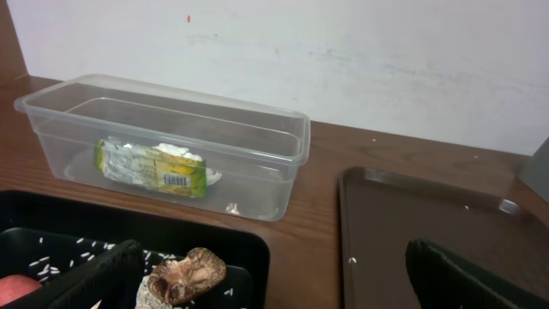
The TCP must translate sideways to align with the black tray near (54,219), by 8.6 in left.
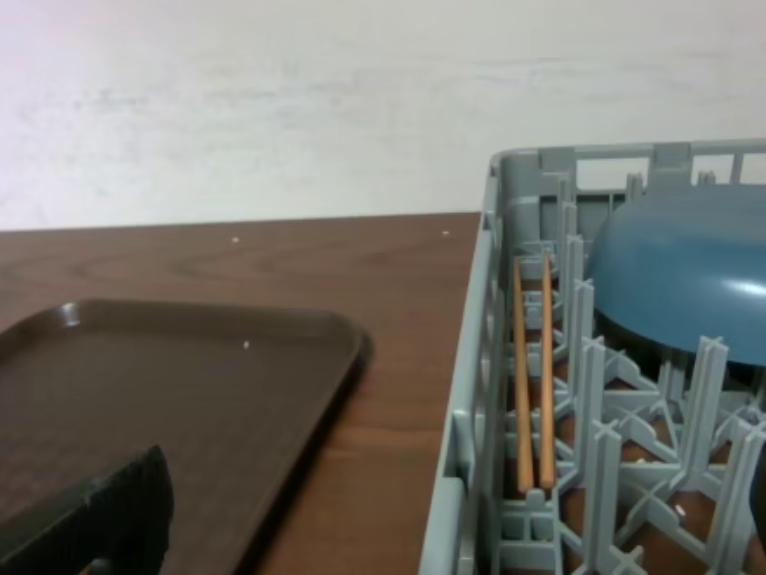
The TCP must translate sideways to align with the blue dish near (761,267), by 5.5 in right.
